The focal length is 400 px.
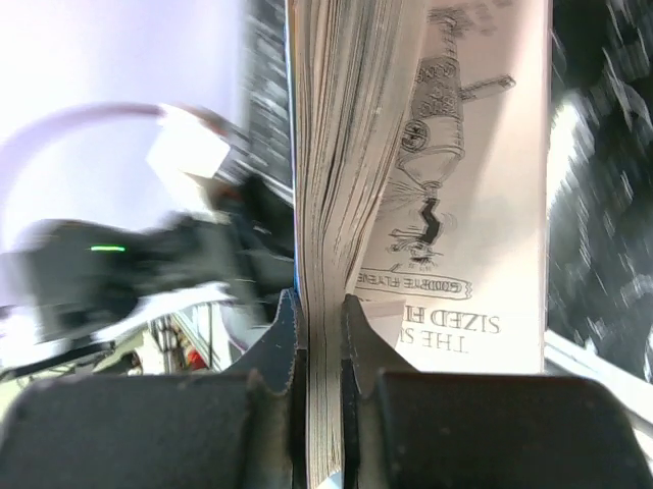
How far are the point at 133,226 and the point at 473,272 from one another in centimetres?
73.2

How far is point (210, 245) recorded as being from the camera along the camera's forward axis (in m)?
0.297

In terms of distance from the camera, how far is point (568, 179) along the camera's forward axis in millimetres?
334

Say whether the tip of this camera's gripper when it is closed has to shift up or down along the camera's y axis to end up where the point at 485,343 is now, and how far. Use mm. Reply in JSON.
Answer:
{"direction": "down", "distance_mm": 22}

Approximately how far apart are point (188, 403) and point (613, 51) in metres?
0.377

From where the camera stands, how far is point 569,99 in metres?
0.321

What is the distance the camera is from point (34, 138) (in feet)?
1.963

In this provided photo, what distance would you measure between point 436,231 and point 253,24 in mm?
584

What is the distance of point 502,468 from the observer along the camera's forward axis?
0.098 ft

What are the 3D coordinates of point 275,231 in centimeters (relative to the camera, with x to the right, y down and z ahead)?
(-4.9, -1.5, 35.8)

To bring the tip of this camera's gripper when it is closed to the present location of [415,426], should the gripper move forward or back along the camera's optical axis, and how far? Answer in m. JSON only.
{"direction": "back", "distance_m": 0.114}

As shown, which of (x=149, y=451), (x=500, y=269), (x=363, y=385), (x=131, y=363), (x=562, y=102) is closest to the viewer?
(x=149, y=451)

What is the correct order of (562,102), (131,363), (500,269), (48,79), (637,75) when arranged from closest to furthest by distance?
(500,269) → (637,75) → (562,102) → (48,79) → (131,363)

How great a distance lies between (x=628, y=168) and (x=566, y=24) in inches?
4.83

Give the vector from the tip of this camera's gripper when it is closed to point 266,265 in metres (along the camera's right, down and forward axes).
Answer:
(-0.045, -0.007, 0.145)

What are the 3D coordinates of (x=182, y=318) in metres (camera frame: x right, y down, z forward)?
(-0.452, 0.212, 1.213)

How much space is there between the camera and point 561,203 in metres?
0.343

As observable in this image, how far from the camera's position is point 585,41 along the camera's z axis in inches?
11.97

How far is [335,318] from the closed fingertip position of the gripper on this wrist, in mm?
18

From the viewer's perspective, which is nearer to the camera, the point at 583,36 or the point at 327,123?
the point at 327,123

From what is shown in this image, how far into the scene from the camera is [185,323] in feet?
3.956

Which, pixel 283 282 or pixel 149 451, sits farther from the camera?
pixel 283 282

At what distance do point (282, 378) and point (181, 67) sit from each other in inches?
29.27

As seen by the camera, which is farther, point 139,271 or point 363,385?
point 139,271

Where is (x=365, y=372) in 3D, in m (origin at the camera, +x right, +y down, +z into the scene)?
(0.007, 0.024, 0.077)

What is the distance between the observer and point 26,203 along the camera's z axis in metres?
0.629
